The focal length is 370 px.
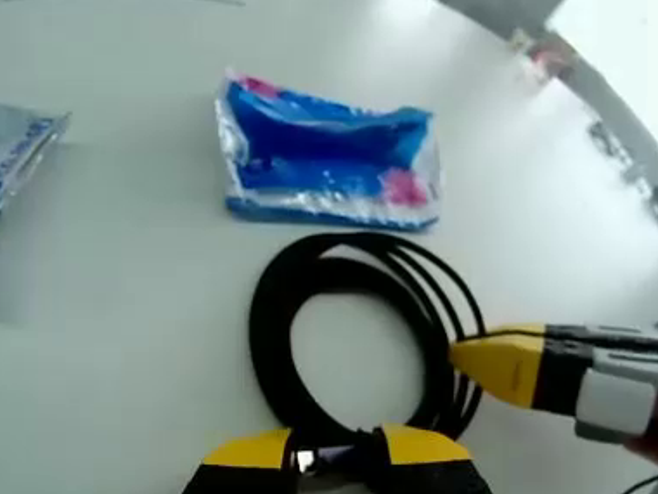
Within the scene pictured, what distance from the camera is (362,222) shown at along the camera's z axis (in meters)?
0.201

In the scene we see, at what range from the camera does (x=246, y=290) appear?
0.154 m

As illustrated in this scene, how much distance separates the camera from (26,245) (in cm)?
12.0

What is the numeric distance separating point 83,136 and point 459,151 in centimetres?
29.2

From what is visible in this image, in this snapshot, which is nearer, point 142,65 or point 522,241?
point 142,65

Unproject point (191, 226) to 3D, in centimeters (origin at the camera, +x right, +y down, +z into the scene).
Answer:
(-6.3, -1.0, 16.0)

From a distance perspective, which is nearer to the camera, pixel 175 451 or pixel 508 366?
pixel 175 451

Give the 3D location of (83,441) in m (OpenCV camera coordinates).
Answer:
(-0.085, 0.065, 0.093)

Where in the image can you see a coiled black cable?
[264,342]

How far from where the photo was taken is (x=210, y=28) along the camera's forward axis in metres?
0.272

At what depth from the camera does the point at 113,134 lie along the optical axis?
170 millimetres

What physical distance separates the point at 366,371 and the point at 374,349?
1.2 centimetres

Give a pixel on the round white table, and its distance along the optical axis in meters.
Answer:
[115, 37], 0.221 meters

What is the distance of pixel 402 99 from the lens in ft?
1.056

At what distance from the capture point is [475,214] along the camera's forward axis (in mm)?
263

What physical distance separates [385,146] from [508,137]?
0.870 ft

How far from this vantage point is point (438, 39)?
1.804 feet

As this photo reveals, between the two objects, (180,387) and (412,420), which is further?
(412,420)

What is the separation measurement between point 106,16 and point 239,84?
8.03 inches
